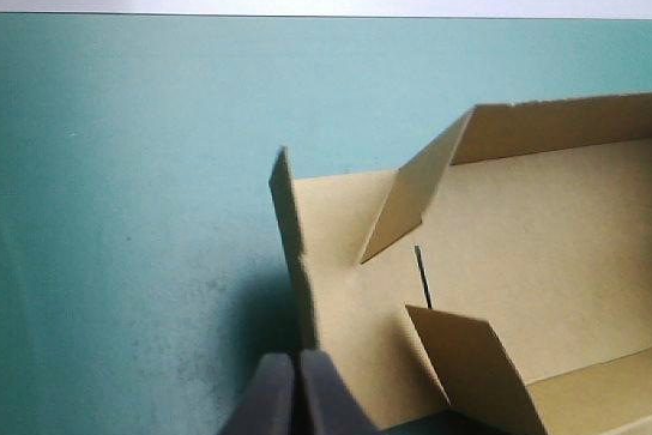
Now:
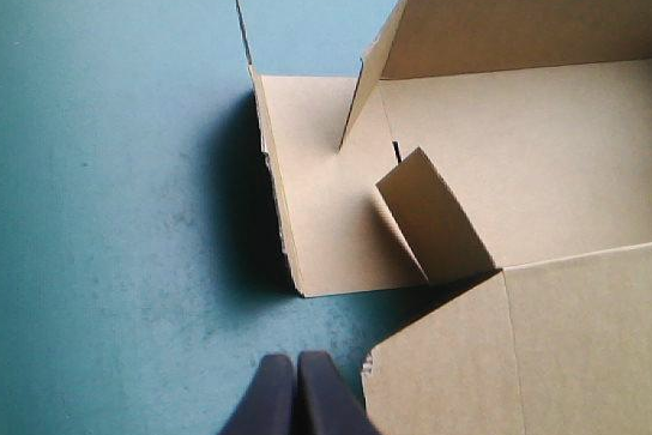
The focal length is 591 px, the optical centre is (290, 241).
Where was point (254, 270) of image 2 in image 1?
[281, 332]
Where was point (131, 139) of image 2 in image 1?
[170, 215]
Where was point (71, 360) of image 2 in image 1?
[113, 417]
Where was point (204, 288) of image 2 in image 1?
[234, 349]
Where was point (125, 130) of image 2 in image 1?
[164, 207]
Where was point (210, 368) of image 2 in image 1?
hidden
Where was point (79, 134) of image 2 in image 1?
[125, 213]
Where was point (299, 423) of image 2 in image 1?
on the gripper
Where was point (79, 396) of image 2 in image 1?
out of view
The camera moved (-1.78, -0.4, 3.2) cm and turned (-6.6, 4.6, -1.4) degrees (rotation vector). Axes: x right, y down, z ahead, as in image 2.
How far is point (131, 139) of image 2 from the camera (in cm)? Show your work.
Same point in image 1: (170, 215)
Lens distortion: small
With the camera's turn undone = (170, 215) rotated by (6.6, -4.6, 1.4) degrees = (119, 141)
Parallax in x = 119 − 131 = -12 px
Pixels from centre = 119 − 290 = -171 px
Depth = (focal length × move right − pixels from centre × move ahead) / parallax = (591 × (-1.78) − (-171) × 3.2) / (-12) = (-1051.98 − (-547.2)) / (-12) = -504.78 / (-12) = 42.1 cm
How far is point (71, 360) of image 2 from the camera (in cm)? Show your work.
Same point in image 1: (113, 417)
Lens distortion: small
With the camera's turn undone = (113, 417) rotated by (6.6, -4.6, 1.4) degrees = (62, 344)
Parallax in y = 344 − 360 = -16 px
Pixels from centre = 344 − 241 = 103 px
Depth = (focal length × move down − pixels from centre × move ahead) / parallax = (591 × (-0.4) − 103 × 3.2) / (-16) = (-236.4 − 329.6) / (-16) = -566 / (-16) = 35.4 cm
